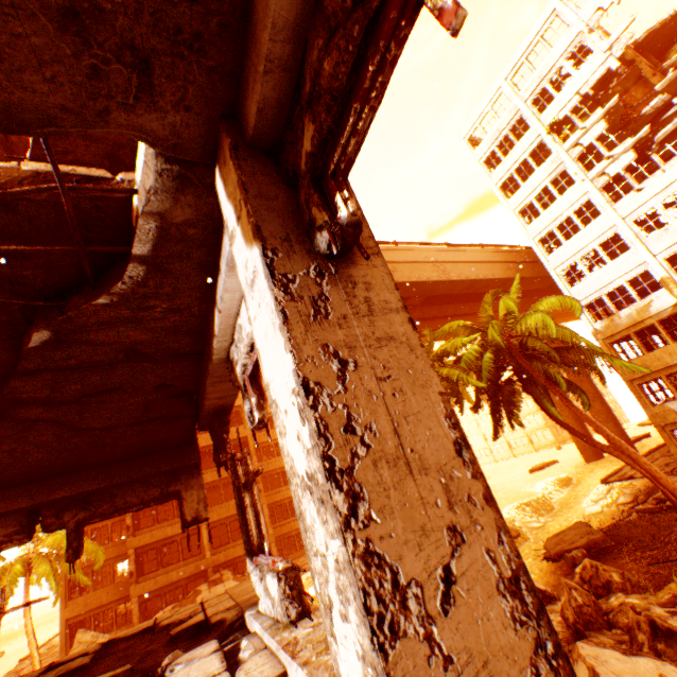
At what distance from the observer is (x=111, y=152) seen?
14.6 ft

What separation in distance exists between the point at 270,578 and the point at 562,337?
697 inches

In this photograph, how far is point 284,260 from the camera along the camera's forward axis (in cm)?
137

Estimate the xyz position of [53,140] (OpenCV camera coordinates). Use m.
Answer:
(-3.47, -2.41, 4.13)

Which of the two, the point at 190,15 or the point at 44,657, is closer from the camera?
the point at 190,15

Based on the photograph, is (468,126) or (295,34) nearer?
(295,34)

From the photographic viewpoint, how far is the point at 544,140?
82.2ft

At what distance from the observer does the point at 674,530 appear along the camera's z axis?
44.7 ft

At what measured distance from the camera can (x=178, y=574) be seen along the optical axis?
2480cm

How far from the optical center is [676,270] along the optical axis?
26055 mm

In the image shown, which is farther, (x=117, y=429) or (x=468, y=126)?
(x=468, y=126)

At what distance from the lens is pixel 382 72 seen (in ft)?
3.49

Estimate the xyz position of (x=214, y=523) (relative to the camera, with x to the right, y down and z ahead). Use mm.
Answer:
(-9944, 14894, 27290)

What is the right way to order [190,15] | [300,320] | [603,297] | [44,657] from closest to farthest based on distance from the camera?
[300,320]
[190,15]
[603,297]
[44,657]

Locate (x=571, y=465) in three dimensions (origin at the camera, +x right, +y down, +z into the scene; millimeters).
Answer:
(23914, 13034, 34877)

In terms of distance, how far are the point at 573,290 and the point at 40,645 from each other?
190 feet

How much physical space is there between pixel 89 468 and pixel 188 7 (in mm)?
6075

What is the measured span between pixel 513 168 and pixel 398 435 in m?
32.8

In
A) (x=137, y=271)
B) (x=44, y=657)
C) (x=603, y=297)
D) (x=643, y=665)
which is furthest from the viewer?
(x=44, y=657)

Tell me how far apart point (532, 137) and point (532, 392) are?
67.9 feet

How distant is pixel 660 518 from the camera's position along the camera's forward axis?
584 inches

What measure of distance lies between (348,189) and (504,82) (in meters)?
35.0

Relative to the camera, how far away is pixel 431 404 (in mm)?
1293
